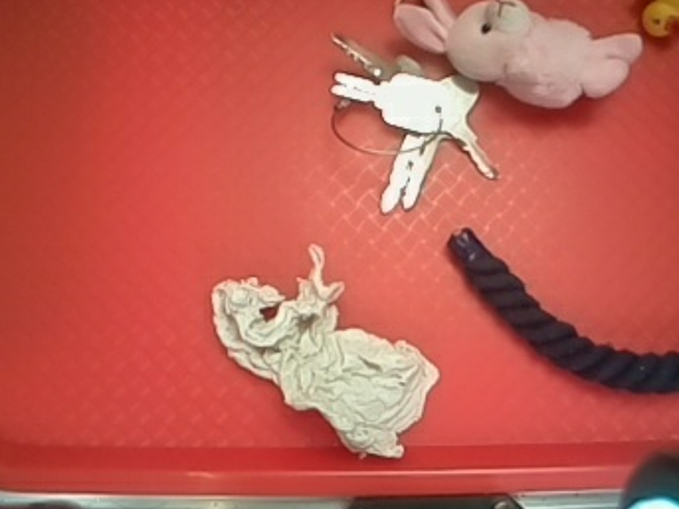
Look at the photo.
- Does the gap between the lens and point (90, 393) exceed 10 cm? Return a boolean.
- True
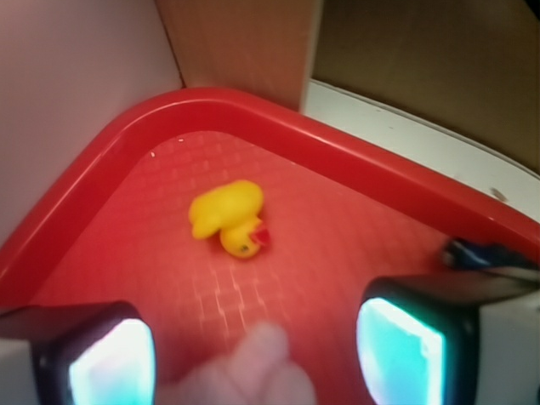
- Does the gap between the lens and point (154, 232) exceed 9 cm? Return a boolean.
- True
